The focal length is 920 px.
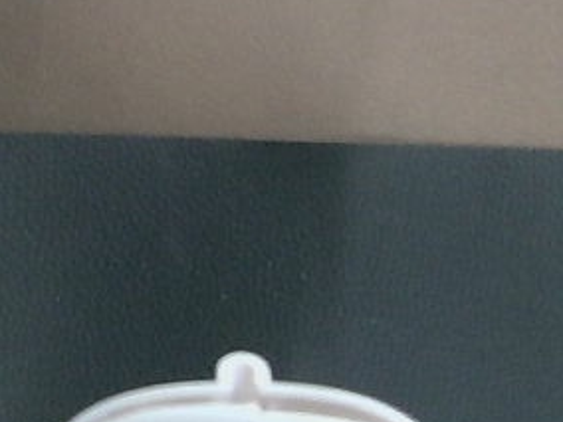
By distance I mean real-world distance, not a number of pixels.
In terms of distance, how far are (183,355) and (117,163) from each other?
54 mm

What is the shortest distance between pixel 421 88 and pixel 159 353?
0.319 ft

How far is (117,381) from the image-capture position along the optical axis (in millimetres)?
240

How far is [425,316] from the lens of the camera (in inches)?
9.90

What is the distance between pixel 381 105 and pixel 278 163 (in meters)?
0.031

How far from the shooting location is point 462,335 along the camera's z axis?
0.832 feet

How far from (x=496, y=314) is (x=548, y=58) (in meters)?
0.068

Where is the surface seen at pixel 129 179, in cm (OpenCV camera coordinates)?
(-3.9, -0.8, 23.5)

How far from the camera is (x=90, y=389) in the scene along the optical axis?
9.41 inches

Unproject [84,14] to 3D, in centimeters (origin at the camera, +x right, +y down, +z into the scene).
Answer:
(-5.0, -5.0, 22.9)

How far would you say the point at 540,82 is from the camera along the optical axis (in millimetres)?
250

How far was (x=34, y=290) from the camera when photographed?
0.233m

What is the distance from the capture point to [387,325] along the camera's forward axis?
25.0cm

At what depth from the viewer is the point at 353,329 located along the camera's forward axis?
24.9 cm

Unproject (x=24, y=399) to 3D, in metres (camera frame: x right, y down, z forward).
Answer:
(-0.067, 0.050, 0.236)

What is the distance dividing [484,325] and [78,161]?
0.116 m

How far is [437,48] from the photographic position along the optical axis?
0.804 ft
